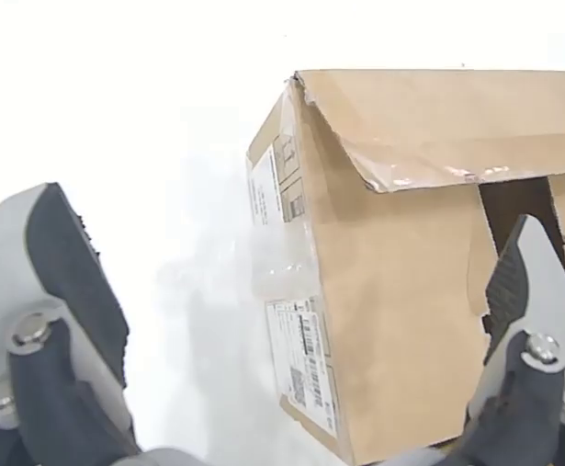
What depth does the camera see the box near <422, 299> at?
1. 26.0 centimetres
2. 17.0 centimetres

1

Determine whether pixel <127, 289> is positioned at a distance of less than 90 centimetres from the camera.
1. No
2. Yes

2

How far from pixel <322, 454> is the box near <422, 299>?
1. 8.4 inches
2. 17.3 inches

1

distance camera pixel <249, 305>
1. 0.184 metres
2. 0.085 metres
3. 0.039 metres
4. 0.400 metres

4

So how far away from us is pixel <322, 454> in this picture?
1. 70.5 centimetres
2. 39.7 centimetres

2

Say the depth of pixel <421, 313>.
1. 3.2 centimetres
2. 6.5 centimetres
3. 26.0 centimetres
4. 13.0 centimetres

3

